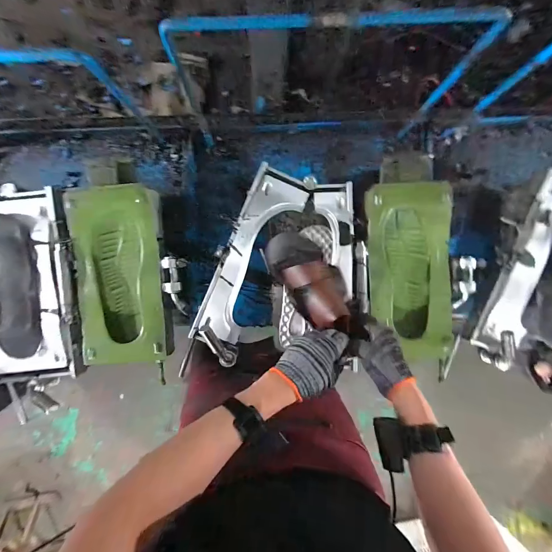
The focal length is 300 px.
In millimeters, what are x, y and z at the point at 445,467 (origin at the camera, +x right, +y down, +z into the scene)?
(225, 253, 398)

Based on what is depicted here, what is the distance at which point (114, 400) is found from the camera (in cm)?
154.0

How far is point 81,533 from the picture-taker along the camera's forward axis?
1.002 ft

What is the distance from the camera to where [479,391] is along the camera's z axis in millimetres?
1689

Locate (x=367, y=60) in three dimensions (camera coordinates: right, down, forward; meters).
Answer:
(0.270, -0.640, 0.892)

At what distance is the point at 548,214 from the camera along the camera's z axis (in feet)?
2.037

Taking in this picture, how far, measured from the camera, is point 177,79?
4.411ft

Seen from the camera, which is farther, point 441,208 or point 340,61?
point 340,61

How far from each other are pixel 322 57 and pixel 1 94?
1587 mm

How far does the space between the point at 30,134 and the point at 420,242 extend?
3.385 ft

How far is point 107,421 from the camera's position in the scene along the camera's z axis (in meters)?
1.544

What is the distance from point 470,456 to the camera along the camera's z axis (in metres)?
1.692

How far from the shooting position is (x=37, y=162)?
833 mm

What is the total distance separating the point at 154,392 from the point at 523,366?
1945mm

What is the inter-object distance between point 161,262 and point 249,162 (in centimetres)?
36.7

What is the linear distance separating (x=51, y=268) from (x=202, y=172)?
40.9cm

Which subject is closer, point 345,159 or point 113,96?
point 345,159

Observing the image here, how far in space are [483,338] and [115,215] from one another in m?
0.877

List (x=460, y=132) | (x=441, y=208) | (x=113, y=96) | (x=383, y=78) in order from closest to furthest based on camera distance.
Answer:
1. (x=441, y=208)
2. (x=460, y=132)
3. (x=383, y=78)
4. (x=113, y=96)

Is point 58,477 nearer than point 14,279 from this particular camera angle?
No

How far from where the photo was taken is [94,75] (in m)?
1.493

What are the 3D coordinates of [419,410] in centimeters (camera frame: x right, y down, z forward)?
(20.8, 19.6, 43.6)

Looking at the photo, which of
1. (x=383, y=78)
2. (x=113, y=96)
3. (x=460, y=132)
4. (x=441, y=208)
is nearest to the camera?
(x=441, y=208)
